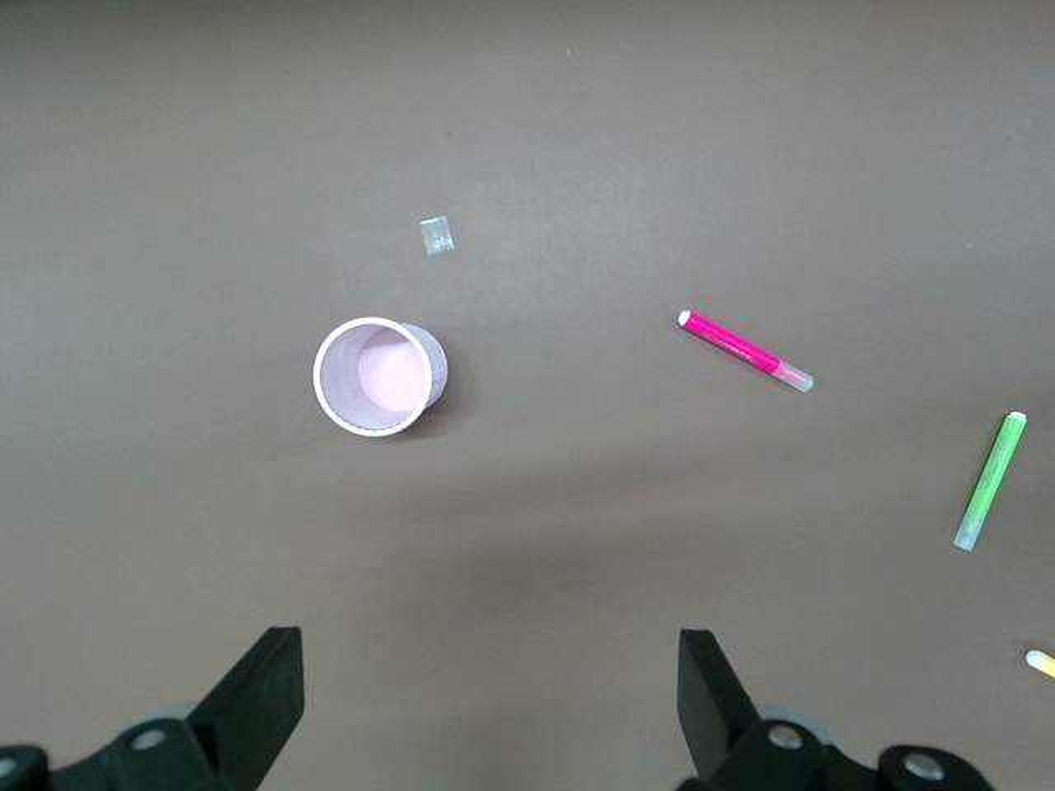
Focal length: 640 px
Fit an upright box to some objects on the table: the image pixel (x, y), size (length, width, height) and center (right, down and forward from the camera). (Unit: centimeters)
1. white cup: [375, 376]; [9.9, 9.0, 9.0]; [-11.5, -1.6, 53.4] cm

